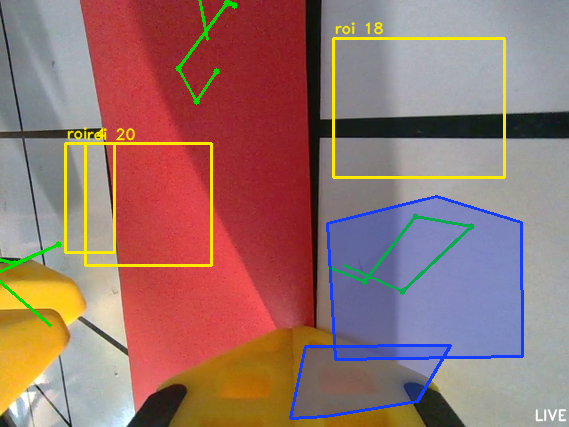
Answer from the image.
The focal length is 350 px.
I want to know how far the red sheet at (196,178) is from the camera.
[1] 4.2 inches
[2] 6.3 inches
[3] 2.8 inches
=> 1
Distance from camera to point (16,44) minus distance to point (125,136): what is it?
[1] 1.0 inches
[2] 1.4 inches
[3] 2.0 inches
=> 3
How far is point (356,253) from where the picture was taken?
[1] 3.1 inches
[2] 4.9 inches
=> 1
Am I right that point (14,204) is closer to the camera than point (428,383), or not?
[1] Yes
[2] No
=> 2
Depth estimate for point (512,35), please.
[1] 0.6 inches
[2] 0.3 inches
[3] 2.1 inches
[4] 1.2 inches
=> 3
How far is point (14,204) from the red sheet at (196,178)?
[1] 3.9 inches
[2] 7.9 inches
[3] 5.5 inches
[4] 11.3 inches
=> 2
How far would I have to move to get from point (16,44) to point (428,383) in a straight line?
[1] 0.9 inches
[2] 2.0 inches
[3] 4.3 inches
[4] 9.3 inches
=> 4
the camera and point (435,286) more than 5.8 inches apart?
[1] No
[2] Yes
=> 1
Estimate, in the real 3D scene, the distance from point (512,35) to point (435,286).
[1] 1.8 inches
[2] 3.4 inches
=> 1
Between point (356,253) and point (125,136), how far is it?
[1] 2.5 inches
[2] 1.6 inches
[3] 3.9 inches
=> 3
